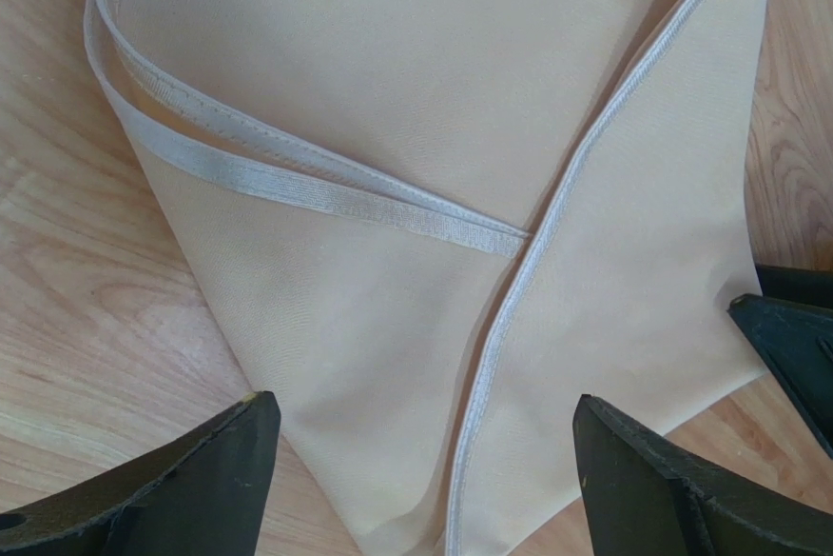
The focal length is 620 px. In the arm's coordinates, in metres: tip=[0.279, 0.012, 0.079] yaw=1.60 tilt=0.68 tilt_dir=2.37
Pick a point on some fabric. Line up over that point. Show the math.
Fabric: pixel (442, 150)
Spot straight below the gripper: (320, 311)
Offset right in the image ≈ 0.045 m
Offset up in the image ≈ 0.049 m
Image right, in the arm's axes = (cos(yaw), sin(yaw)) = (cos(1.60), sin(1.60)) = (-0.029, 1.000)
Image up, in the arm's axes = (-sin(yaw), cos(yaw)) = (-1.000, -0.029)
Move = offset right · image right + offset up · image up = 0.045 · (-0.029, 1.000) + 0.049 · (-1.000, -0.029) = (-0.050, 0.044) m
New position = tip + move = (0.279, 0.012) + (-0.050, 0.044) = (0.229, 0.056) m
Distance to move = √((-0.050)² + 0.044²) = 0.067 m
Lined up already (within 0.02 m)? 0.067 ≥ 0.02, so no
